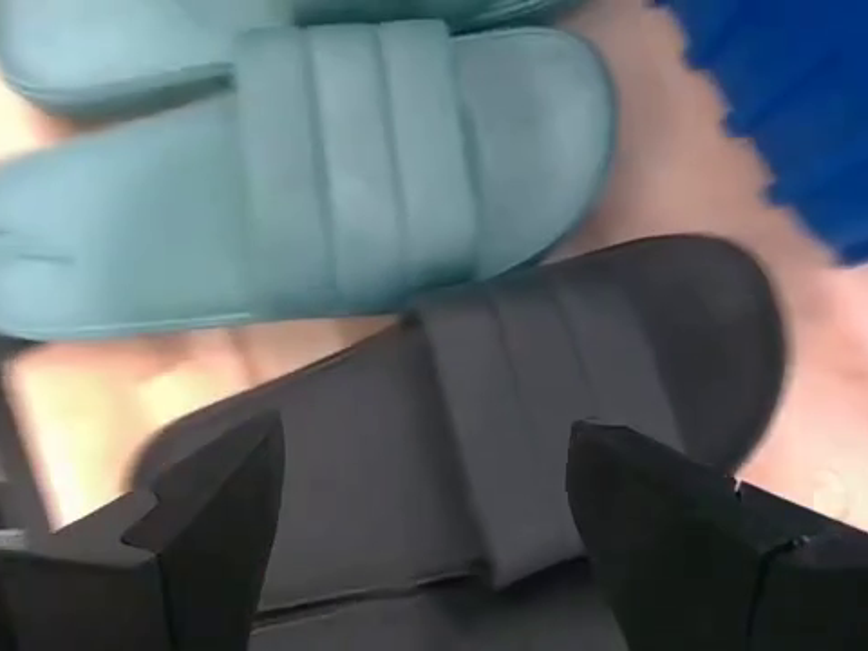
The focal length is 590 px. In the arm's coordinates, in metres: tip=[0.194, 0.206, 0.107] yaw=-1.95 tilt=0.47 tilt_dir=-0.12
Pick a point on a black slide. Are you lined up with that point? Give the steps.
Black slide: pixel (510, 424)
Spot straight below the gripper: (433, 409)
Offset right in the picture ≈ 0.023 m
Offset up in the picture ≈ -0.004 m
Picture right, in the arm's axes = (cos(yaw), sin(yaw)) = (cos(-1.95), sin(-1.95)) = (-0.370, -0.929)
Picture up, in the arm's axes = (-sin(yaw), cos(yaw)) = (0.929, -0.370)
Move = offset right × picture right + offset up × picture up = 0.023 × (-0.370, -0.929) + (-0.004) × (0.929, -0.370) = (-0.012, -0.020) m
Goal = tip + move = (0.194, 0.206) + (-0.012, -0.020) = (0.182, 0.186) m
Length of the move = √((-0.012)² + (-0.020)²) = 0.023 m
Lined up (within 0.02 m)? 0.023 ≥ 0.02, so no
